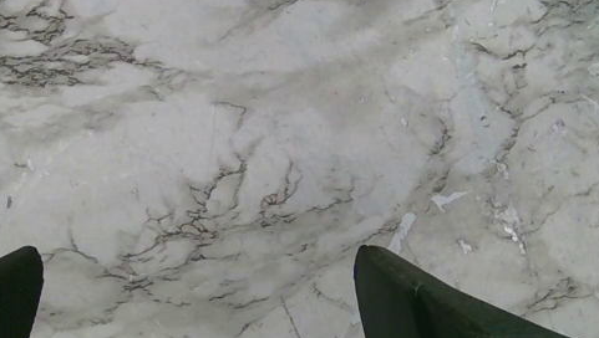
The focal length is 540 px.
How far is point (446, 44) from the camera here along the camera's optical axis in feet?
0.925

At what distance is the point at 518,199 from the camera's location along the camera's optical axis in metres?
0.287

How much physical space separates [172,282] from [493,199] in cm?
16.7

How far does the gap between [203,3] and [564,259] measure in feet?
0.731

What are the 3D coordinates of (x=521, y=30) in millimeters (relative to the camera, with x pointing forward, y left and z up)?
(287, -108, 68)

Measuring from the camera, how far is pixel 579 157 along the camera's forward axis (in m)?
0.291

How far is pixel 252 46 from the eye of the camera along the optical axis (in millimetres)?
269

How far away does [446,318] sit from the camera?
0.314 feet

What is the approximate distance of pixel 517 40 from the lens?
287 mm

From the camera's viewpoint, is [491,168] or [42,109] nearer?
[42,109]

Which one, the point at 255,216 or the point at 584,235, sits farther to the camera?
the point at 584,235

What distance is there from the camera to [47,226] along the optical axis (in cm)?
25.7

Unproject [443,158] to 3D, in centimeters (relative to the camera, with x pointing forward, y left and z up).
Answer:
(28.2, -7.1, 0.5)

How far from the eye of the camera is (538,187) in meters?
0.289

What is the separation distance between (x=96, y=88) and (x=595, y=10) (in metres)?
0.251

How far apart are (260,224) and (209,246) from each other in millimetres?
28

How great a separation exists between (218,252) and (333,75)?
106 mm

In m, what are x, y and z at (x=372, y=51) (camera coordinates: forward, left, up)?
(0.277, -0.035, 0.058)

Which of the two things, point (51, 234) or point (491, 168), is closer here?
point (51, 234)

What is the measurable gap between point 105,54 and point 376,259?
0.188 metres

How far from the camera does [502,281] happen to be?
0.287 meters
